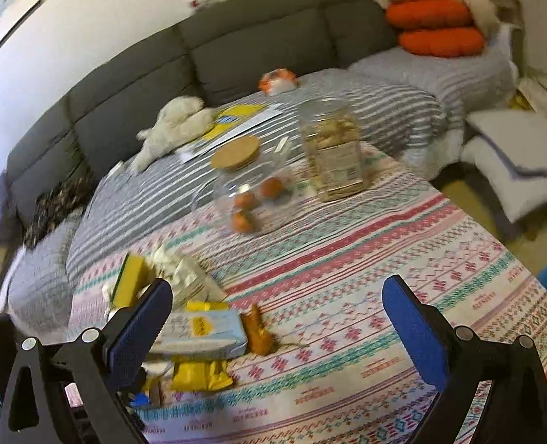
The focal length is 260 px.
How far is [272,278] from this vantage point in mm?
341

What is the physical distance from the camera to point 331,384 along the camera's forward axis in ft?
0.709

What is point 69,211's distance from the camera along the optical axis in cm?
72.7

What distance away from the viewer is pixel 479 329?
0.186m

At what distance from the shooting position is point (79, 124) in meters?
0.807

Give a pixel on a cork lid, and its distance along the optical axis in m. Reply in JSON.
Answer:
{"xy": [235, 153], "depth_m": 0.368}

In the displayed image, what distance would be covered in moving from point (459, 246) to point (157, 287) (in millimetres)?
336

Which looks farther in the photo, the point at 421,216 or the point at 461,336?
the point at 421,216

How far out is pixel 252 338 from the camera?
26.7cm

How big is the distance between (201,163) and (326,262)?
14.05 inches

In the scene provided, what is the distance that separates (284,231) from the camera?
0.399m

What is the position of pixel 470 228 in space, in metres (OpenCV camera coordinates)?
(0.272, 0.013, 0.280)

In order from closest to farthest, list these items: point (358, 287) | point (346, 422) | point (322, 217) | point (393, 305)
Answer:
point (393, 305), point (346, 422), point (358, 287), point (322, 217)

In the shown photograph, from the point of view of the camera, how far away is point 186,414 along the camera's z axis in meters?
0.232

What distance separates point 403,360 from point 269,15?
3.722 feet

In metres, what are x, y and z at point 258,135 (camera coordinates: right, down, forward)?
(-0.034, -0.191, 0.545)

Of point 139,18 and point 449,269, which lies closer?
point 449,269

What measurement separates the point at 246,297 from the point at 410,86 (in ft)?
2.181
